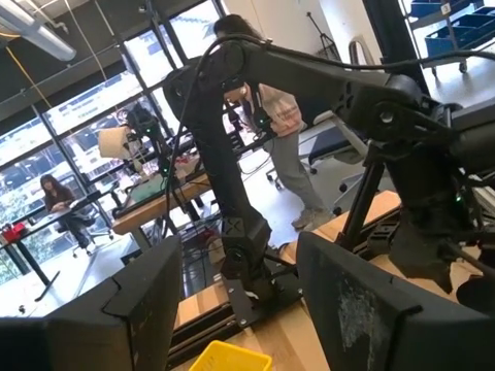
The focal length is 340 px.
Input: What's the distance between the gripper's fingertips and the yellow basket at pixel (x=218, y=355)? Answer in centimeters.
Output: around 42.5 centimeters
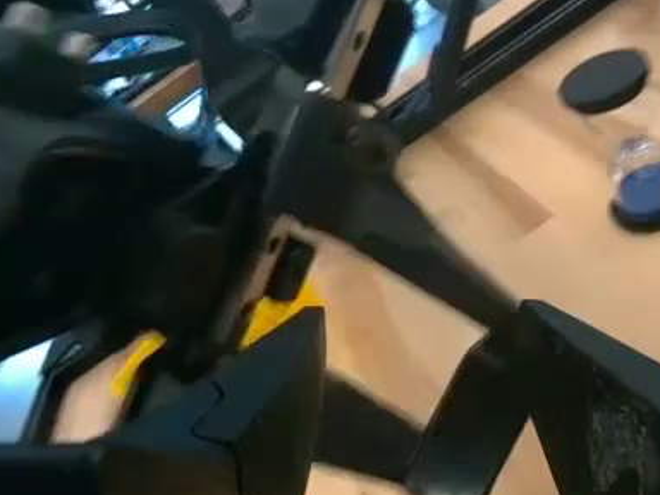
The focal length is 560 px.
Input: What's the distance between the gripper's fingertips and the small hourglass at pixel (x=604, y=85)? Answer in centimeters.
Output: around 22.6 centimeters
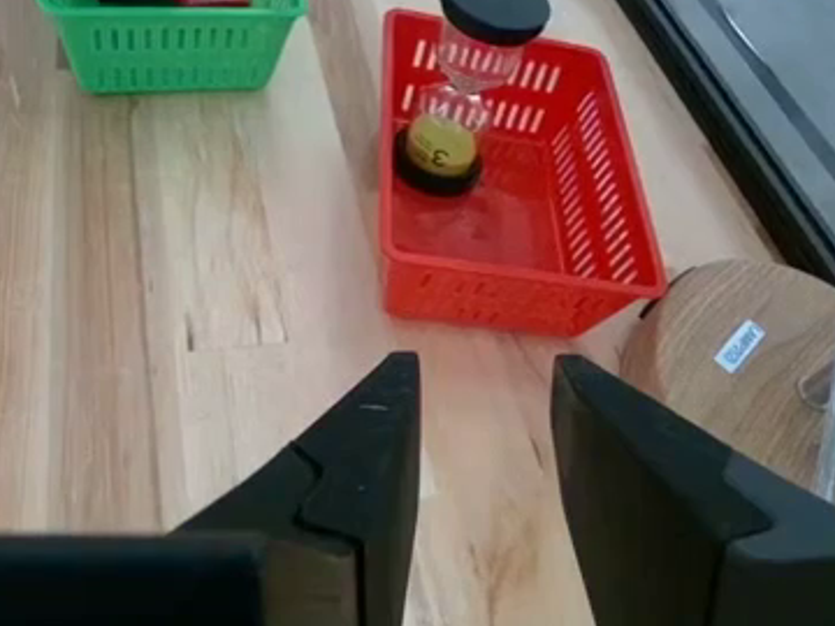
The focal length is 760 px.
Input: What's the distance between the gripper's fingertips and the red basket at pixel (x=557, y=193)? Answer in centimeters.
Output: around 28.8 centimeters
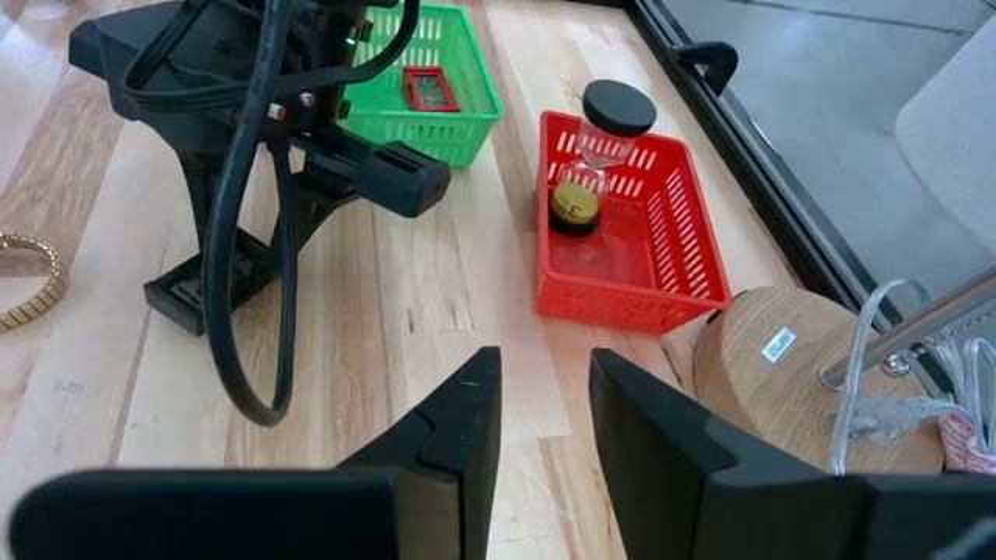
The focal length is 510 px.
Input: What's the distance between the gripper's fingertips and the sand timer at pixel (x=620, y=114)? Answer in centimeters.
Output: around 23.2 centimeters
